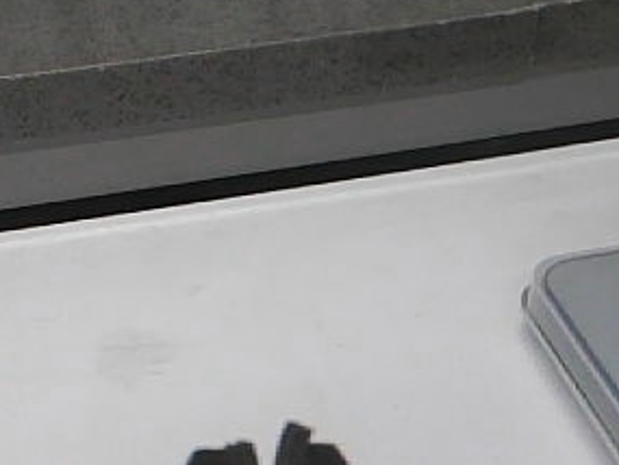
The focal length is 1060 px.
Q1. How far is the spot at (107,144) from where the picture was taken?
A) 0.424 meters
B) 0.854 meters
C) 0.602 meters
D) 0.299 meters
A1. C

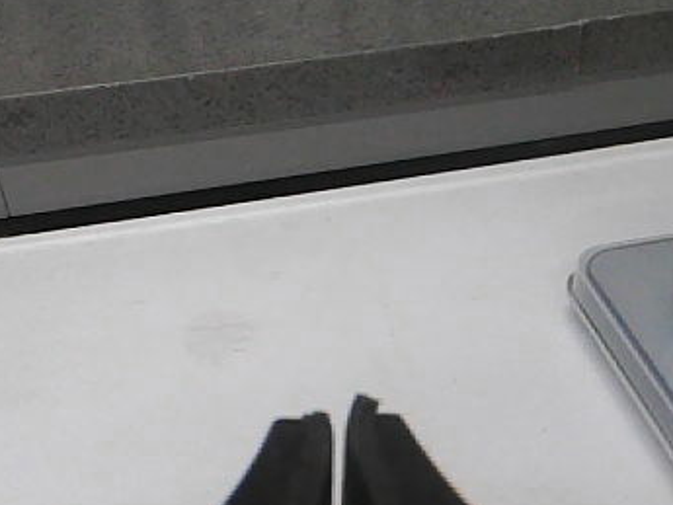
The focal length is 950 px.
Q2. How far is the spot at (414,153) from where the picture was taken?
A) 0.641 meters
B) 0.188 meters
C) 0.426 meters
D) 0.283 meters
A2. A

